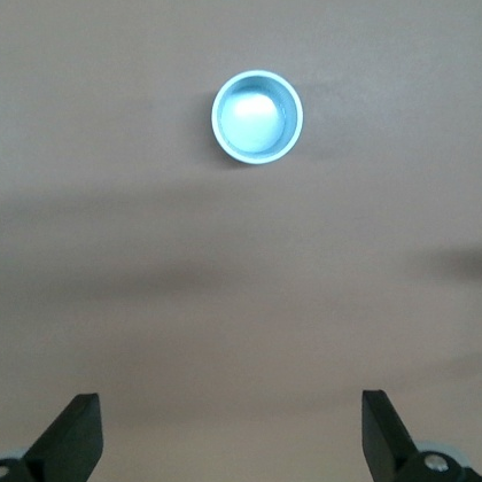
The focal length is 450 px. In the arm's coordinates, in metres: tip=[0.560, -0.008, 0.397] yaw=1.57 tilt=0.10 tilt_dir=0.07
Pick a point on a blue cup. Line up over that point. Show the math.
Blue cup: at (256, 117)
Spot straight below the gripper: (246, 219)
Gap right in the image ≈ 0.014 m
Gap up in the image ≈ 0.122 m
Image right, in the arm's axes = (cos(yaw), sin(yaw)) = (cos(1.57), sin(1.57)) = (0.001, 1.000)
Image up, in the arm's axes = (-sin(yaw), cos(yaw)) = (-1.000, 0.001)
Move = gap right × image right + gap up × image up = 0.014 × (0.001, 1.000) + 0.122 × (-1.000, 0.001) = (-0.122, 0.014) m
Goal = tip + move = (0.560, -0.008) + (-0.122, 0.014) = (0.438, 0.006) m
Distance to move = √((-0.122)² + 0.014²) = 0.123 m
Already lined up (within 0.02 m)? 0.123 ≥ 0.02, so no
